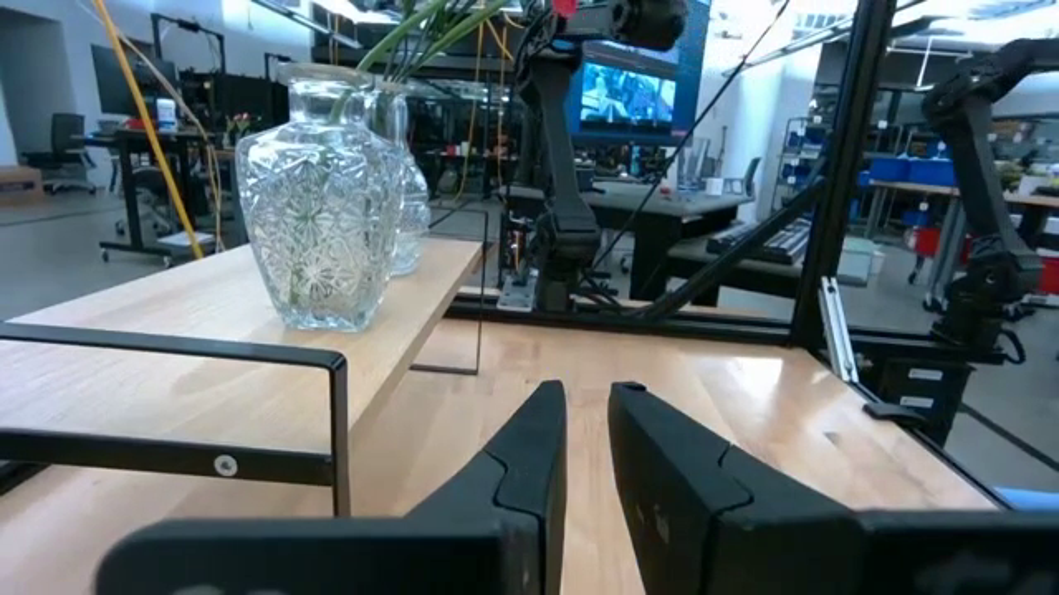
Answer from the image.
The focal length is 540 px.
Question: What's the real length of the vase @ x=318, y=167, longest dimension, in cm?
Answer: Measured along its longest side, the vase @ x=318, y=167 is about 12.9 cm.

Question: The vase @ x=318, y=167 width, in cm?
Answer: Edge to edge, the vase @ x=318, y=167 spans 7.2 cm.

